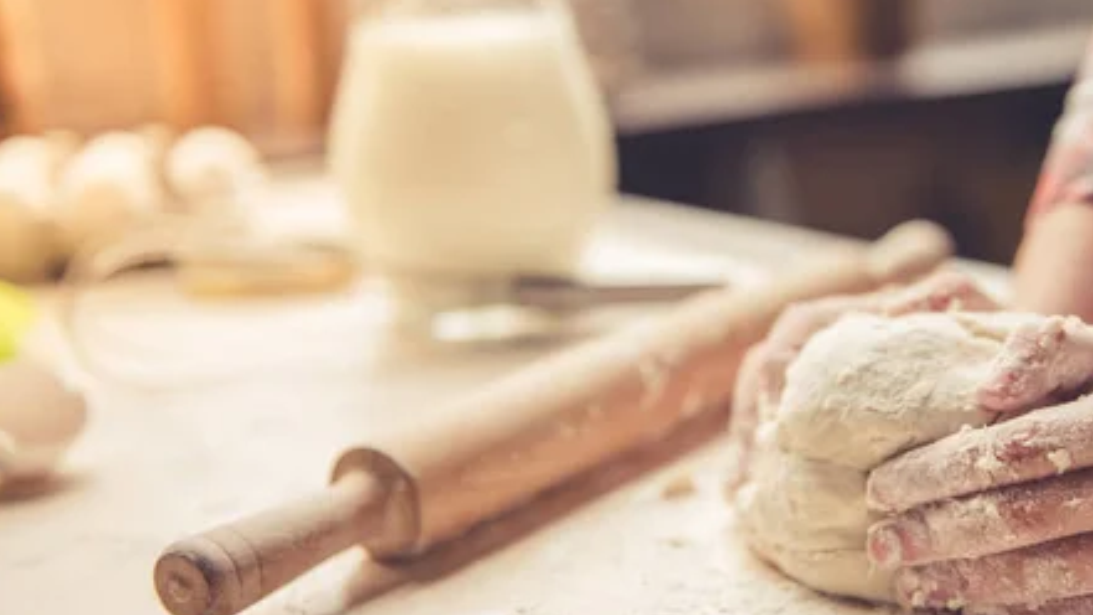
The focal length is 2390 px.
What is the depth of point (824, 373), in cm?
85.3
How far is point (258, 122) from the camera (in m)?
1.52
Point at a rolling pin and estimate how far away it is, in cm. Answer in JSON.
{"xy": [521, 437], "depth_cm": 89.9}
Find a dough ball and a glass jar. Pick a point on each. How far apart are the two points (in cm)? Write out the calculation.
Dough ball: pixel (853, 435), depth: about 83.7 cm
Glass jar: pixel (462, 78), depth: about 106.9 cm
Gap across the image: about 21.9 cm
Depth gap = 106.9 - 83.7 = 23.2 cm
Distance = sqrt(gap across the image^2 + depth gap^2) = sqrt(21.9^2 + 23.2^2) = 31.9 cm
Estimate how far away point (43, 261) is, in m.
1.21
